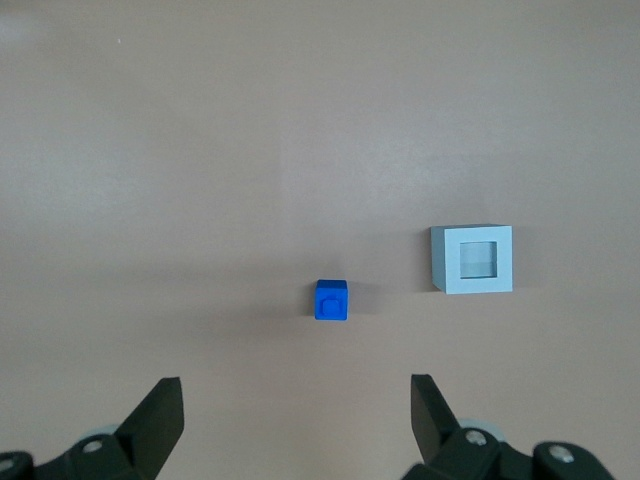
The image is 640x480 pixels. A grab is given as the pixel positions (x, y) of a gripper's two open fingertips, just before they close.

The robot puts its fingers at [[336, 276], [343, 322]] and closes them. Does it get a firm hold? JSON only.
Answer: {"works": true}

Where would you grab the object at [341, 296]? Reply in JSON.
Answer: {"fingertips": [[310, 299], [353, 300]]}

